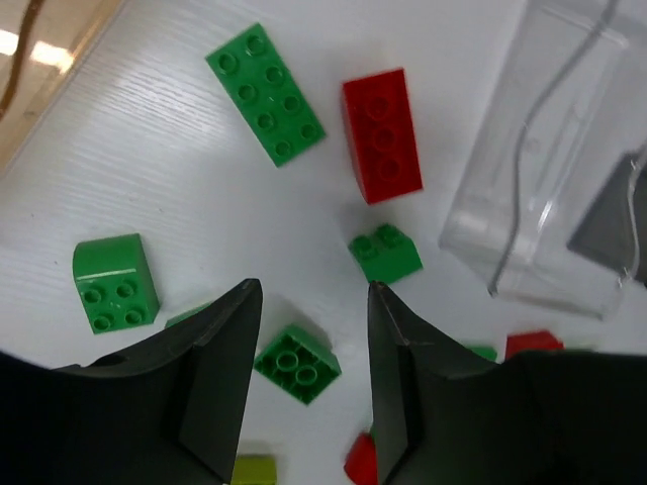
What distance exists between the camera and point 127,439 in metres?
0.061

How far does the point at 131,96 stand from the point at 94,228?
0.073 m

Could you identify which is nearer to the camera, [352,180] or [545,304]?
[352,180]

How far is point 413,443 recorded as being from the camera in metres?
0.062

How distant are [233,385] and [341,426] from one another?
0.658ft

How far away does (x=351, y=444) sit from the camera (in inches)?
11.49

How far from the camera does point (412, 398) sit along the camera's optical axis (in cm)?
5.6

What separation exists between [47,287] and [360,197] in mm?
183

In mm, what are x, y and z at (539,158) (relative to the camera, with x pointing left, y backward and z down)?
(-135, -247, -55)

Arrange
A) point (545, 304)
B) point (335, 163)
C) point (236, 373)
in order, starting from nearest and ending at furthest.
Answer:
point (236, 373) → point (335, 163) → point (545, 304)

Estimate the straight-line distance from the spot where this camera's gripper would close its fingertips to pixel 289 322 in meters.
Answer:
0.108

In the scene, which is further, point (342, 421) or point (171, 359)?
point (342, 421)

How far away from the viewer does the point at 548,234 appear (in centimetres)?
26.6

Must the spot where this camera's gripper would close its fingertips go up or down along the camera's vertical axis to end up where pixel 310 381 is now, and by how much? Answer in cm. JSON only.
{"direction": "down", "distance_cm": 6.6}

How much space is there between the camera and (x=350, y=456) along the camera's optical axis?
11.47 inches

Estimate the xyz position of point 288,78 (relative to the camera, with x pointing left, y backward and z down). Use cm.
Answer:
(1.7, -19.7, -8.4)

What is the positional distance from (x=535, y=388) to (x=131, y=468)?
0.207 ft

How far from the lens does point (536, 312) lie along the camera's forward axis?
0.933 ft

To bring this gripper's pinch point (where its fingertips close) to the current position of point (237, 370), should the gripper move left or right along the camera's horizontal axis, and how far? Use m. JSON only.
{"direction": "left", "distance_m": 0.019}

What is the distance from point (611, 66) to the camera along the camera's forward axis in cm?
23.6

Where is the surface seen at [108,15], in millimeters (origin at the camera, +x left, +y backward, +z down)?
(101, -184, -108)

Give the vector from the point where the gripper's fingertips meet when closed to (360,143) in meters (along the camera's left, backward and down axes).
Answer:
(-0.025, -0.056, -0.070)

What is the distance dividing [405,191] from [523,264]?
0.115 metres

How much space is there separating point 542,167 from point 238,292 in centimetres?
21.6

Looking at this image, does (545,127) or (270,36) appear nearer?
(270,36)

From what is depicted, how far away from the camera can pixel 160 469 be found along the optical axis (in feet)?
0.239

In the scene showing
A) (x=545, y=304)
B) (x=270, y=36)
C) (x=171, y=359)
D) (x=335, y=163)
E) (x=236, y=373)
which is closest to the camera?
(x=171, y=359)
